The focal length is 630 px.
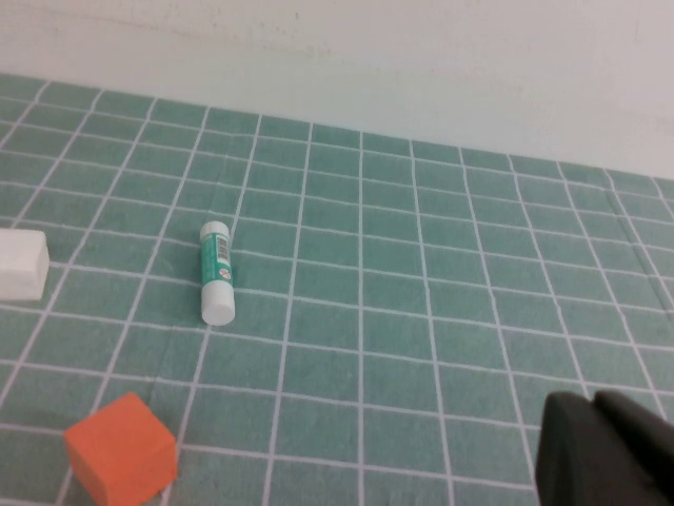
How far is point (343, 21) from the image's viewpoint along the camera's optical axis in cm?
57.5

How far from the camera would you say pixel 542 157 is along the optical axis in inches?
25.87

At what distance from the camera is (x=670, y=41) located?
0.575 meters

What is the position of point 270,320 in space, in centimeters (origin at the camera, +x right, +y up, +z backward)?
(-3.9, -3.9, -42.2)

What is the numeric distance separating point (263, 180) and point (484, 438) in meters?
0.284

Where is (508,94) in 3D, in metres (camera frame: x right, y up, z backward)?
(0.172, 0.161, -0.614)

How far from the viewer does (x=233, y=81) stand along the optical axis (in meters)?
0.616

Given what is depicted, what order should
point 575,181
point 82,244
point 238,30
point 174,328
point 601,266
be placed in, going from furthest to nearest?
1. point 575,181
2. point 238,30
3. point 601,266
4. point 82,244
5. point 174,328

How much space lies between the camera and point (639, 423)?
0.322 ft

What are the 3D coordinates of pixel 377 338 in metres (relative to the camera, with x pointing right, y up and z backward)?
(0.033, -0.052, -0.427)

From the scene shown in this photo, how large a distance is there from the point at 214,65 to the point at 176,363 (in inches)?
13.14

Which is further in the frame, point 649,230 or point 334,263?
point 649,230

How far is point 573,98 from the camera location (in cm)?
61.4

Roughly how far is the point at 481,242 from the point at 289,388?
231 mm

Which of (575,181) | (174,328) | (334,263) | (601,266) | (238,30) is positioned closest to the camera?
(174,328)

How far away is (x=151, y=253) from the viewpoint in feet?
1.485

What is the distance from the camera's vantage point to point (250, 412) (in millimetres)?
365

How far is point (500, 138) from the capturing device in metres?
0.644

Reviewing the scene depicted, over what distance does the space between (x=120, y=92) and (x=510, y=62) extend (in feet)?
1.214

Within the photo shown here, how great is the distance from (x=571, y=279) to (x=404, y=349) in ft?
0.573

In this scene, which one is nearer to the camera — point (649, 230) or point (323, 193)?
point (323, 193)

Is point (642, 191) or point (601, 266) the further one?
point (642, 191)

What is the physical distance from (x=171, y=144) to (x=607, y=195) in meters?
0.416
